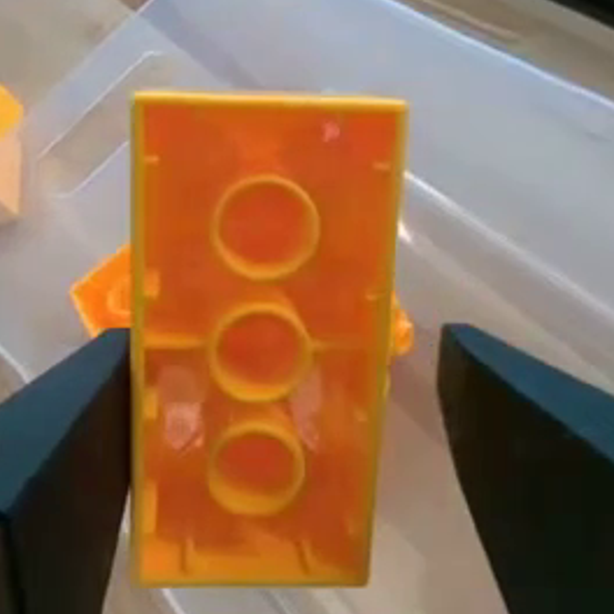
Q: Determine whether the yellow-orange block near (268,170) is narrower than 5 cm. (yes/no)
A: Yes.
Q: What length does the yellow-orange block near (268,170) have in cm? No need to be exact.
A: 6
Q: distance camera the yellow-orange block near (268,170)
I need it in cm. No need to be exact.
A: 9
